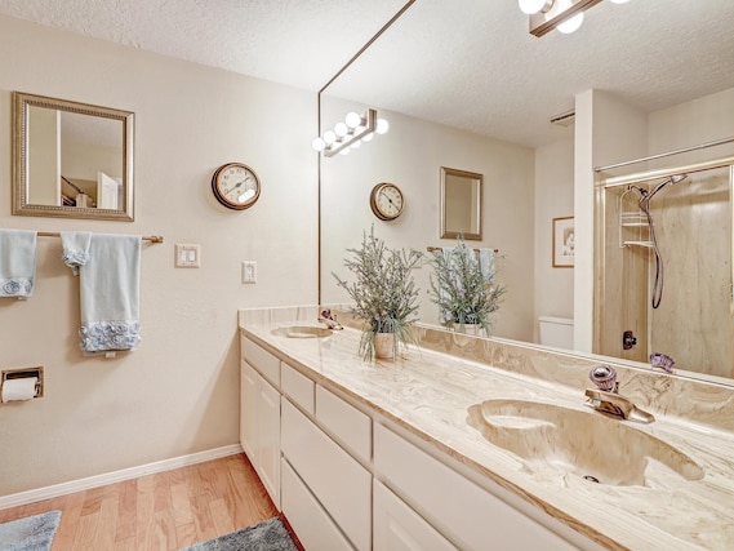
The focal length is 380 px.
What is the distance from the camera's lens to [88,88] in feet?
6.46

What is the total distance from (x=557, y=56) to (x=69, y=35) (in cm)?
223

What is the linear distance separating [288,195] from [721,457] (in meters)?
2.25

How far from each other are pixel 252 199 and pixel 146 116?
2.18 ft

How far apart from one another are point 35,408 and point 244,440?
3.24 feet

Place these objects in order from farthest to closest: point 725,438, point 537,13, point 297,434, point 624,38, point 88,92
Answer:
point 88,92
point 297,434
point 537,13
point 624,38
point 725,438

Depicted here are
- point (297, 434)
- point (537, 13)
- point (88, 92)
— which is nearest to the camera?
point (537, 13)

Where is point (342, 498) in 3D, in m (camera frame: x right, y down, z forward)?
(-0.07, 0.62, 1.07)

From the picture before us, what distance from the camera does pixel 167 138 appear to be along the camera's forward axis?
6.96 feet

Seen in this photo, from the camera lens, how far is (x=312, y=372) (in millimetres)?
1274

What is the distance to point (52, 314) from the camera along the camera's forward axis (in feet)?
6.28

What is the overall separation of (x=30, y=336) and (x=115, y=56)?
145 cm

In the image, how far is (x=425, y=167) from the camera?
1684mm

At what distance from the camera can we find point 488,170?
1370 millimetres

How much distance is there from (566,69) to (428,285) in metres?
0.88

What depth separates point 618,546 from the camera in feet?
1.46

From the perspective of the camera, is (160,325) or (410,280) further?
(160,325)

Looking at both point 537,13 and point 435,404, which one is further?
point 537,13

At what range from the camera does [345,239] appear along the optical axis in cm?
227

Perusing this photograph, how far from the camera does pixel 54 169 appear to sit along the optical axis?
190cm

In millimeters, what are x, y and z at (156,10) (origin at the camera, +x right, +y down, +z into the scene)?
(-957, -1208, 1788)

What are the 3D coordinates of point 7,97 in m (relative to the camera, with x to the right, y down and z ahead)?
(-1.64, -0.81, 1.82)

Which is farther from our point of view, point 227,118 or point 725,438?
point 227,118
